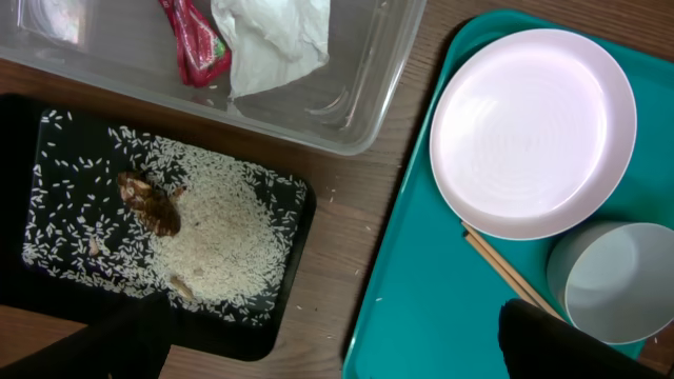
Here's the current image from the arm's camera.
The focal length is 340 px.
tool tip to the black tray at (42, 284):
0.382 m
the napkin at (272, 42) height off gripper centerline, wrist view:
Up 0.059 m
L/R of the brown scrap w.r.t. gripper:
Left
remaining TCP advance to the napkin:
0.223 m
finger alignment to the red wrapper:
Left 0.115 m, then up 0.055 m
end effector approach offset of the brown scrap:
0.196 m
